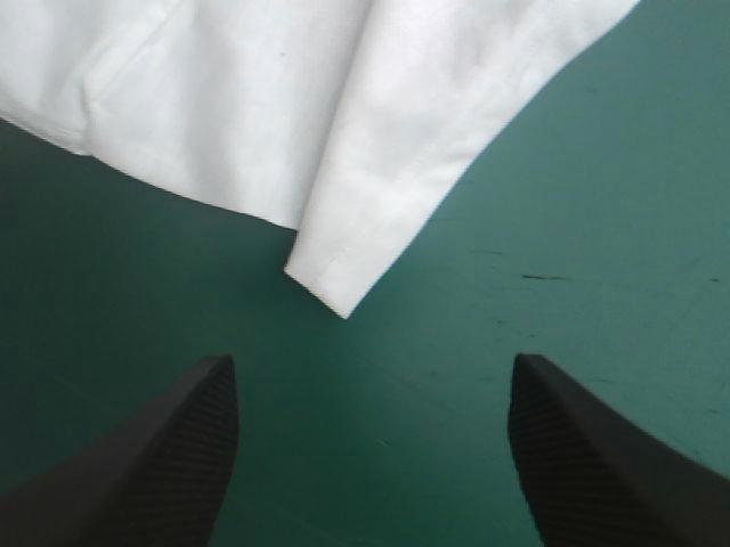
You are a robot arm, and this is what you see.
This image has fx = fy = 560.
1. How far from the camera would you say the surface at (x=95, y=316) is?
22.1 cm
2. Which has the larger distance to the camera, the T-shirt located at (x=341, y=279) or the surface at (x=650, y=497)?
the T-shirt located at (x=341, y=279)
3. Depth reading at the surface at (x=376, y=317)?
23.5 cm
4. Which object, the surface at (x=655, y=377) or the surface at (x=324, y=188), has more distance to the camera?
the surface at (x=655, y=377)
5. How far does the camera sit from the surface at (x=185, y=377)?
10.6 cm
